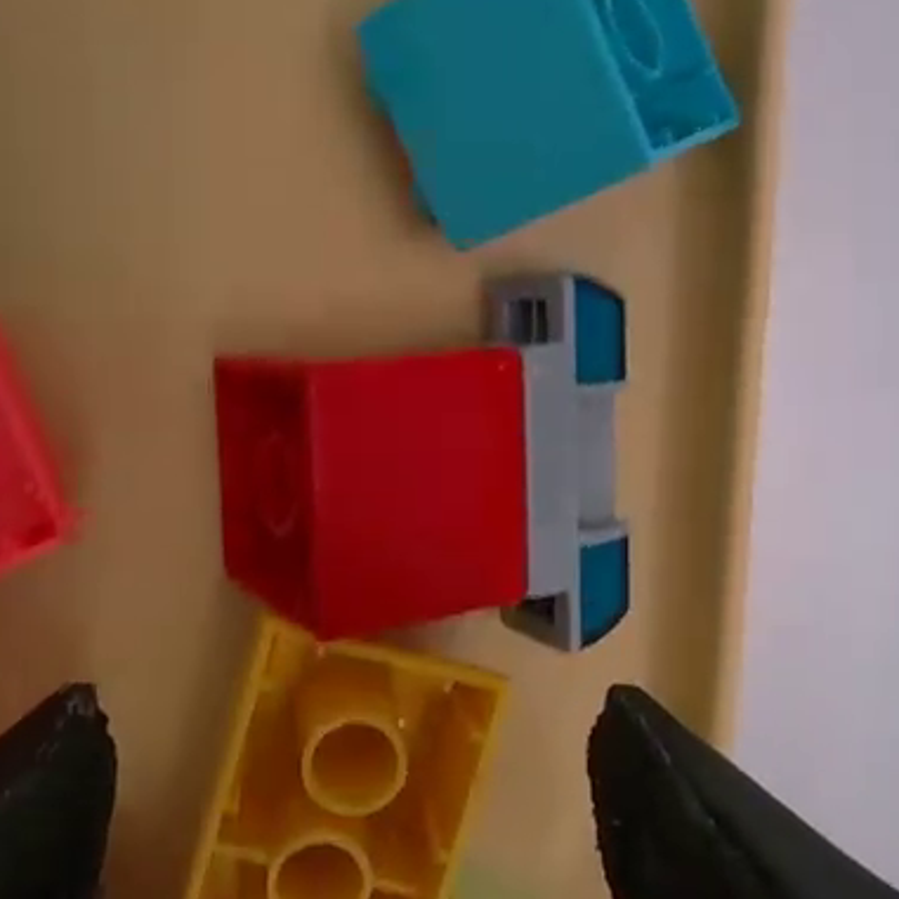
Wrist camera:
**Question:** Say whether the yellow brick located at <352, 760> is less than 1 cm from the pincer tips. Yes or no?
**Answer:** no

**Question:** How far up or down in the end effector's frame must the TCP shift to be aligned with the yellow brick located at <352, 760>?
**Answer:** down 2.0 cm

